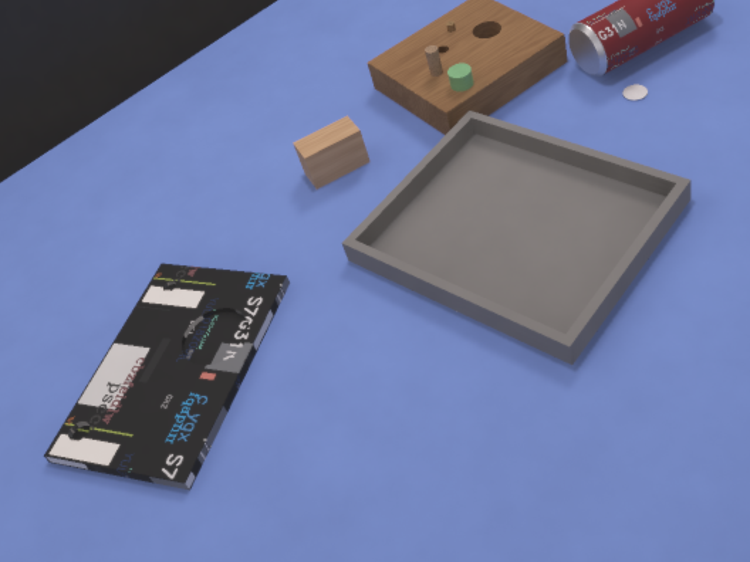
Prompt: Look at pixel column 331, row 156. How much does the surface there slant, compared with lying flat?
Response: 90 degrees.

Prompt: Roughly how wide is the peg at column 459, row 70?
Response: 2 cm.

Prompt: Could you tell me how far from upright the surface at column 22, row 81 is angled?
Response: 0 degrees.

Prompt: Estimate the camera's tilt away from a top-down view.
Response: 43 degrees.

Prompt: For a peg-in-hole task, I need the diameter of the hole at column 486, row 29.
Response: 3 cm.

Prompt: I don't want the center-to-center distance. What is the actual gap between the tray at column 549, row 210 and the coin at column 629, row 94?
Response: 9 cm.

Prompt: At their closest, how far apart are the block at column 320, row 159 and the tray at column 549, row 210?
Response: 6 cm.

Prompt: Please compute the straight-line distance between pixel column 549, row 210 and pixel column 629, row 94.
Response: 16 cm.

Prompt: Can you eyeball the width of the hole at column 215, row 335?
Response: 5 cm.

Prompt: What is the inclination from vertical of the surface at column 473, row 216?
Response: 90 degrees.

